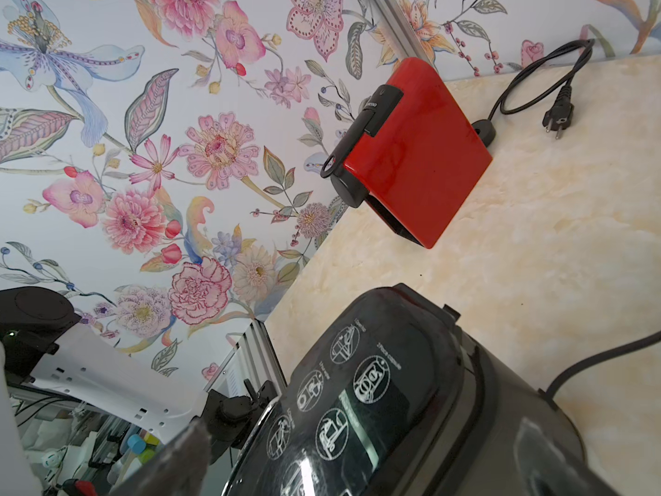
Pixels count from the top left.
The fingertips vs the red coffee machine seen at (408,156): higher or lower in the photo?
lower
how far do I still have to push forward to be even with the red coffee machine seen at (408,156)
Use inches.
16.1 inches
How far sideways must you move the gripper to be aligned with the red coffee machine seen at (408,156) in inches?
2.5 inches right
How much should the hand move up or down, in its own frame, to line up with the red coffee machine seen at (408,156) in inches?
0.7 inches up
